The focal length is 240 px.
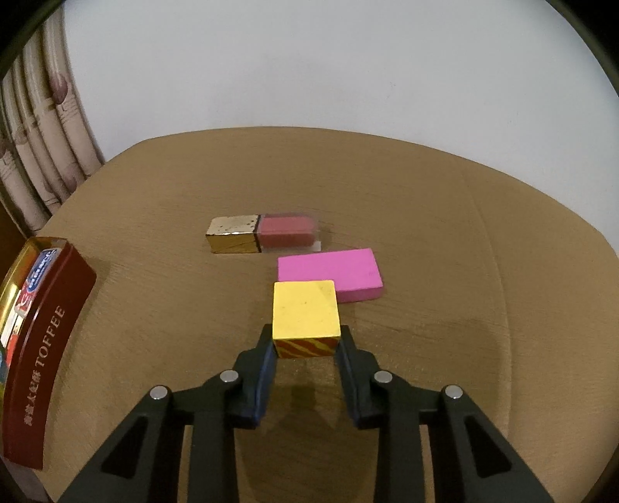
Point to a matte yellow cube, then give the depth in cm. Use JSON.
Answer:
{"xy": [306, 310], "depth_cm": 10.1}

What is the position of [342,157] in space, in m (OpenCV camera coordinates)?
(0.038, -0.127, 0.260)

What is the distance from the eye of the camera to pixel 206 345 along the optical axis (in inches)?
4.82

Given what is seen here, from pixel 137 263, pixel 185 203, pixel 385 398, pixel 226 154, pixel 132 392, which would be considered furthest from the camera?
pixel 226 154

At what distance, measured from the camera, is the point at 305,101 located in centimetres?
30.0

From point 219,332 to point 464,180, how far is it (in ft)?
1.00

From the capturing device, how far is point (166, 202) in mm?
215

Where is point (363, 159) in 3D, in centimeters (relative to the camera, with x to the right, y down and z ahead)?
(6.3, -12.4, 25.6)

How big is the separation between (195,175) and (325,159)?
15.3 cm

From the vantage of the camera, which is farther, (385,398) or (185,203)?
(185,203)

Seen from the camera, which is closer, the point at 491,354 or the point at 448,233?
the point at 491,354

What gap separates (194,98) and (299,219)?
380 millimetres

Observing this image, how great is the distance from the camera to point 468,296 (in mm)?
140

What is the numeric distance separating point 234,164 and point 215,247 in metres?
0.14

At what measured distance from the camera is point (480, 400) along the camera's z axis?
95 millimetres

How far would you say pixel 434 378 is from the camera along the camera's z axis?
0.11m

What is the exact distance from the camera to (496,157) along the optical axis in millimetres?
258

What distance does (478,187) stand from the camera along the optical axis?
232 mm
